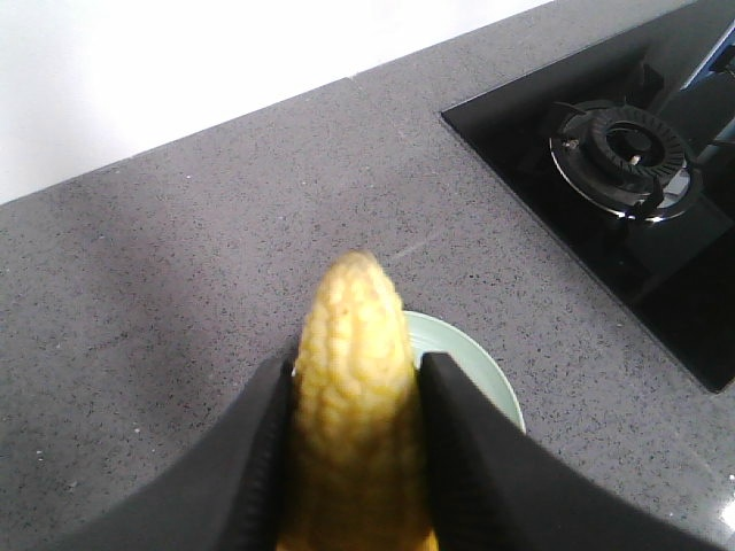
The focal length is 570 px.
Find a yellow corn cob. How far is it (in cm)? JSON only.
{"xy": [356, 464], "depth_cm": 10.2}
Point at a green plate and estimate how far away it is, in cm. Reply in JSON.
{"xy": [432, 335], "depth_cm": 49.9}
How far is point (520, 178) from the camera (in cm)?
63.7
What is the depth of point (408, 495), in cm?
10.5
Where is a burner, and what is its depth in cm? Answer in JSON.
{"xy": [616, 154], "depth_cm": 63.3}
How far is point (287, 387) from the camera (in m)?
0.105
